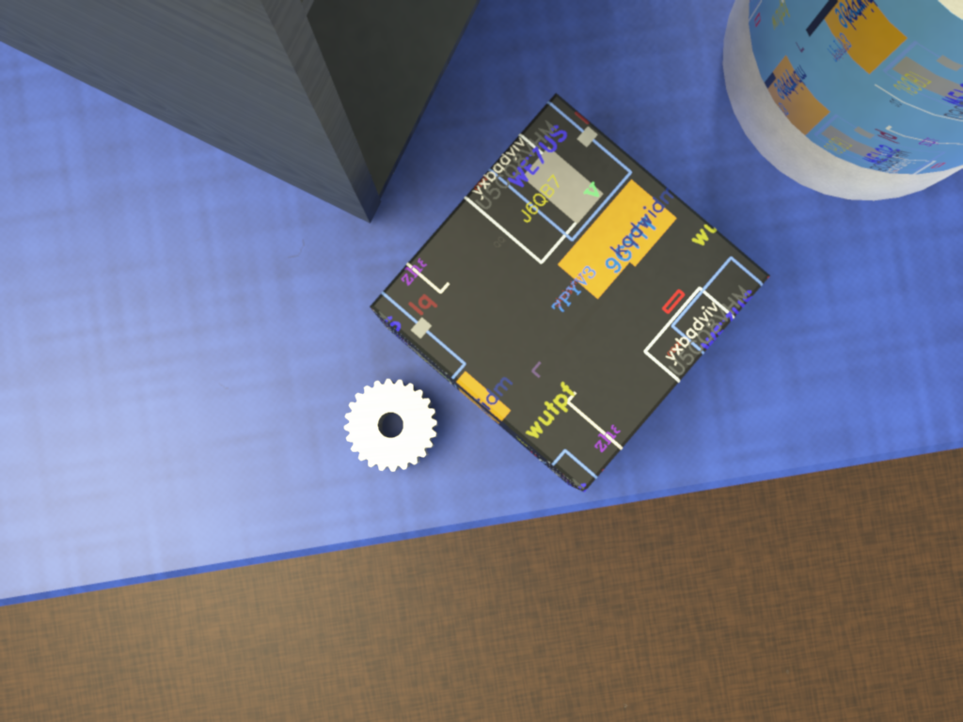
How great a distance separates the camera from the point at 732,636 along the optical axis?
1193mm

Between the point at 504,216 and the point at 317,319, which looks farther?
the point at 317,319

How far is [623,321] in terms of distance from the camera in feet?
1.129

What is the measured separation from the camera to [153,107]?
1.276 ft

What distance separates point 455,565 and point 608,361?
2.846ft

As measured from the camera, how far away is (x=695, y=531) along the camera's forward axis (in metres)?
1.197

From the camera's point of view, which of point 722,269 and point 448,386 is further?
point 448,386

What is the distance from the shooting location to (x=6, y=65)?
1.349 feet

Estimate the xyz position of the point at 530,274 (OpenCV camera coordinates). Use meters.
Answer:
(0.011, -0.019, 0.345)

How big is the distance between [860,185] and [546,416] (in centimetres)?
10.9

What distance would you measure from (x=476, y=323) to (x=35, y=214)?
0.449 feet

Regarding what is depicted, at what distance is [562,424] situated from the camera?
0.343 metres

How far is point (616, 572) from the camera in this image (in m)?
1.195

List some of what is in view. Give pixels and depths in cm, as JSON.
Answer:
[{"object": "gear", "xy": [374, 415], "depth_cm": 38.7}]

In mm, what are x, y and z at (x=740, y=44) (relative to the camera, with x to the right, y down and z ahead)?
(64, -78, 385)

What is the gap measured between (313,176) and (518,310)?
6.2 cm

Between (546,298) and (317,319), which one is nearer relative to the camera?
(546,298)

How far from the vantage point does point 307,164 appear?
13.78 inches
